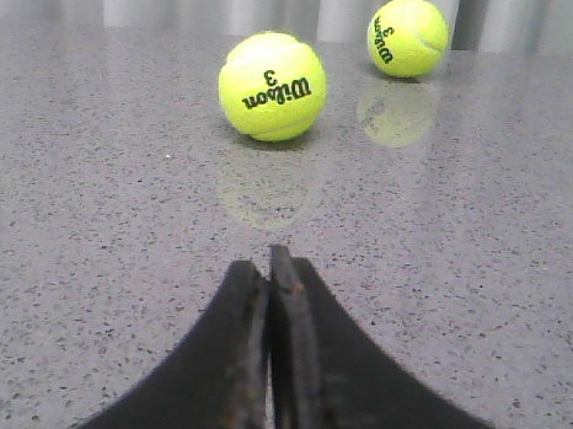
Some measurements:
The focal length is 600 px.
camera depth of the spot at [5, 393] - 20 cm.
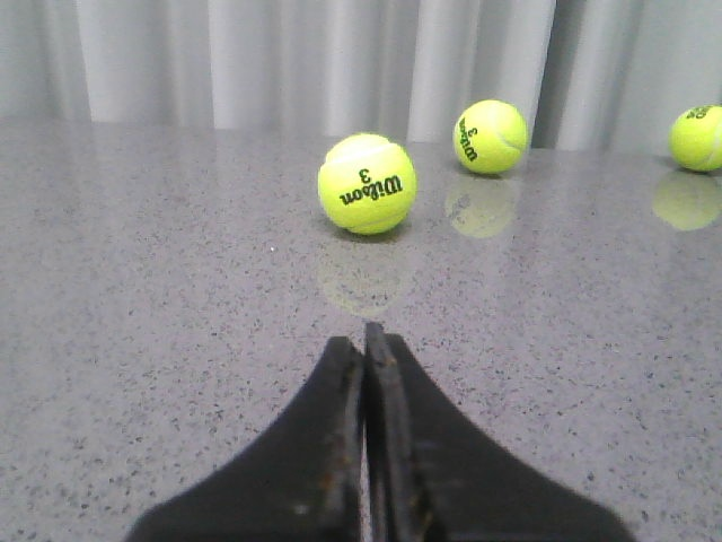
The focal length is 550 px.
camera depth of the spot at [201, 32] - 64 cm.
